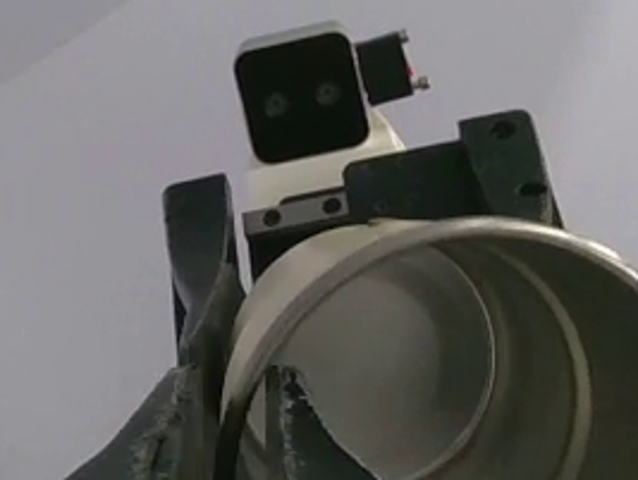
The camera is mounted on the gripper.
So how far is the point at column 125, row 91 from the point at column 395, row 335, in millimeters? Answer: Around 804 mm
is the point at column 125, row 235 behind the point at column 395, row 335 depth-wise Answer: Yes
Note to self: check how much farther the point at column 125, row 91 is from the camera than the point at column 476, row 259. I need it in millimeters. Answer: Around 768 mm
